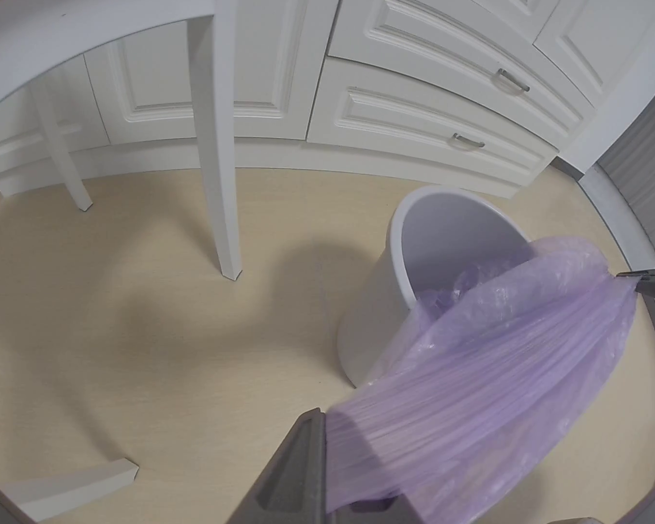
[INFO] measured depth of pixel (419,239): 309 millimetres
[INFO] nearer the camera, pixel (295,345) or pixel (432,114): pixel (295,345)
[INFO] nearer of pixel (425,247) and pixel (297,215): pixel (425,247)
